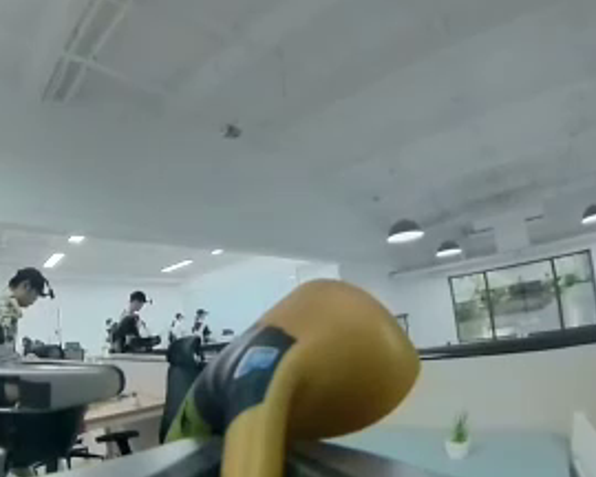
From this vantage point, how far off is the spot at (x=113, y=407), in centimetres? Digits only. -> 159.4
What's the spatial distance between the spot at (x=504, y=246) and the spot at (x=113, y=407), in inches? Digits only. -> 283.5
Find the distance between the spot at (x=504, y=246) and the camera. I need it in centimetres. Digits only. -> 638.0
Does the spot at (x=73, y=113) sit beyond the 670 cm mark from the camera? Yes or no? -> No
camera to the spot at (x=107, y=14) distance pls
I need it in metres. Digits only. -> 2.003
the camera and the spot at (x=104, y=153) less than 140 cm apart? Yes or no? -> No
